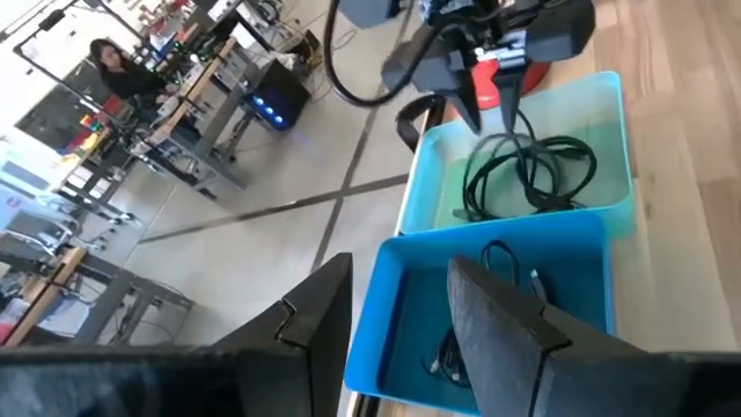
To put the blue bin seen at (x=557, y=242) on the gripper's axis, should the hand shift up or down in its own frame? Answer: Down.
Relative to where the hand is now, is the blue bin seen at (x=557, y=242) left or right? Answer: Right.
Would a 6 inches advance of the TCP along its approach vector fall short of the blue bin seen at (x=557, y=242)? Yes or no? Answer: yes
